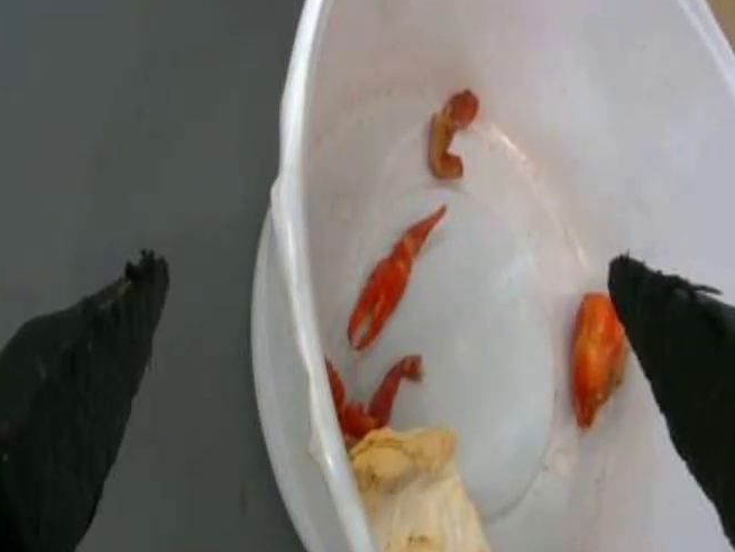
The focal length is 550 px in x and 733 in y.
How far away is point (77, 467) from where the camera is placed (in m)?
0.09

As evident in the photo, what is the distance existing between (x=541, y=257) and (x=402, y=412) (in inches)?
3.99

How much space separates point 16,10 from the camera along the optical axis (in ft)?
0.65

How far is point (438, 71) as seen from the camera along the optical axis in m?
0.26

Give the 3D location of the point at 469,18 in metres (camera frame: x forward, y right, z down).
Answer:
(0.242, 0.045, -0.086)

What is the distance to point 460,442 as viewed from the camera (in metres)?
0.25

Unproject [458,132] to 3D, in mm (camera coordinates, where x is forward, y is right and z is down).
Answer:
(274, 45, -54)

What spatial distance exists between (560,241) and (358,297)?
0.12m

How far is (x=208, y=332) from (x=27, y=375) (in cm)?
12.5

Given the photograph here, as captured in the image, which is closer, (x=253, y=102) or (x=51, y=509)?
(x=51, y=509)

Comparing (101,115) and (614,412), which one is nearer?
(101,115)

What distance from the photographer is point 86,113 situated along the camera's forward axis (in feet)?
0.67

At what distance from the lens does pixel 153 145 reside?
21.2 centimetres

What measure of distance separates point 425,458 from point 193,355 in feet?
0.31

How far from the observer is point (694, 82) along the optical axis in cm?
23.3

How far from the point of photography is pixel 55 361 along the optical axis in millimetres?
86

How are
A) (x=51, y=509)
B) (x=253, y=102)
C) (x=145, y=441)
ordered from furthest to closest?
1. (x=253, y=102)
2. (x=145, y=441)
3. (x=51, y=509)

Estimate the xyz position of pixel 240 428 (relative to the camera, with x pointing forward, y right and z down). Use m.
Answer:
(0.206, -0.049, 0.044)

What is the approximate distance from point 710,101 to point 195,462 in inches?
9.30

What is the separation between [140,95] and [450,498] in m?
0.17

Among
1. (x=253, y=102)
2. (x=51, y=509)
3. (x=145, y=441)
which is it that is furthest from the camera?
(x=253, y=102)

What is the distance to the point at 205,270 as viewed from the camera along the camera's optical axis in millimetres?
212

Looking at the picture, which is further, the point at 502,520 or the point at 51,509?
the point at 502,520
